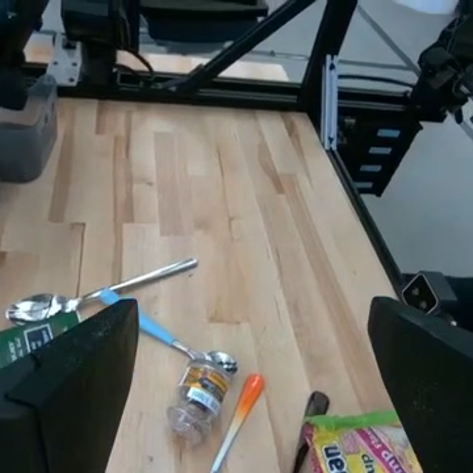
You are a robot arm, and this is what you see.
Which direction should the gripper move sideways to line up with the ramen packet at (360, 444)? right
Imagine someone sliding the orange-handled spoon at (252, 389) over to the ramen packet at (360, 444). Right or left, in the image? right
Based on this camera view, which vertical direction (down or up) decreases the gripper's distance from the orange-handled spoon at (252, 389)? down
